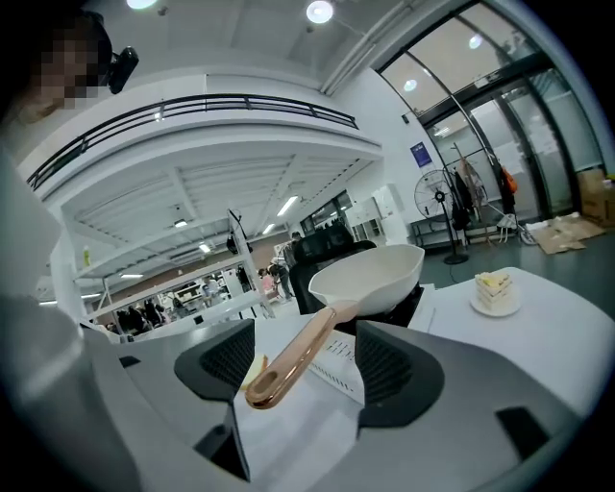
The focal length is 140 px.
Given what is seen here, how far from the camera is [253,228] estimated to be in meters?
4.480

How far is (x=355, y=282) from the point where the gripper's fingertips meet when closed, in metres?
0.381

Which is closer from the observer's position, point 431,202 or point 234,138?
point 234,138

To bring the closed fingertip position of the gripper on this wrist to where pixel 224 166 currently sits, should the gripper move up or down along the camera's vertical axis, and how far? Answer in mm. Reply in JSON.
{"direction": "up", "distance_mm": 1336}

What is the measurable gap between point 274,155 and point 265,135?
64.4cm

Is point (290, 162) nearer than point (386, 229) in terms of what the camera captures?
Yes

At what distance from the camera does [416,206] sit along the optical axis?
2546mm

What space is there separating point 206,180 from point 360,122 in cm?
368.0

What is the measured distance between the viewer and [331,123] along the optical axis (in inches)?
74.71

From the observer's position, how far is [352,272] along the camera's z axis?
463 mm

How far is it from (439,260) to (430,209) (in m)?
1.031

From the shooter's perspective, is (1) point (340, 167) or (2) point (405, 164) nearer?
(2) point (405, 164)

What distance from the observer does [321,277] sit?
0.443 meters

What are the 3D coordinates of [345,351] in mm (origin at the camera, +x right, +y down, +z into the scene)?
(83, 200, 251)

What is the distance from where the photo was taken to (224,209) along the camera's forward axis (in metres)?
3.245

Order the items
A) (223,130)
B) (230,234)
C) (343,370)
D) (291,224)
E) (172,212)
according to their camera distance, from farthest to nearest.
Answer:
(291,224), (172,212), (230,234), (223,130), (343,370)

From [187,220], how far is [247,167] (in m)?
1.930

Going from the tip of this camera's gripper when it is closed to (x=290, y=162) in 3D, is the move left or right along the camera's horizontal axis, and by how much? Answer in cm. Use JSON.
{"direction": "left", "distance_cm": 24.0}

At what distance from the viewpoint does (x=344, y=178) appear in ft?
12.254

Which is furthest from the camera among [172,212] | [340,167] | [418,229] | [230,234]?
[340,167]

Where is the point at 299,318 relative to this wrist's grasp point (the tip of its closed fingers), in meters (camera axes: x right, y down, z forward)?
(-0.015, 0.268, 0.548)

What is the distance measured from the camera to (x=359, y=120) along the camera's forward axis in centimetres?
275.4

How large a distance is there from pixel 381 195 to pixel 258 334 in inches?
130.50

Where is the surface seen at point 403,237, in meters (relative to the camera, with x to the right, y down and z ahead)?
(2.057, -0.273, 2.677)

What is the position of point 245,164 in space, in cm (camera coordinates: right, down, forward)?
(-94.1, -139.1, 205.7)

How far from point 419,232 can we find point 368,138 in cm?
222.7

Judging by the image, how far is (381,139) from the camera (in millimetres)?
2609
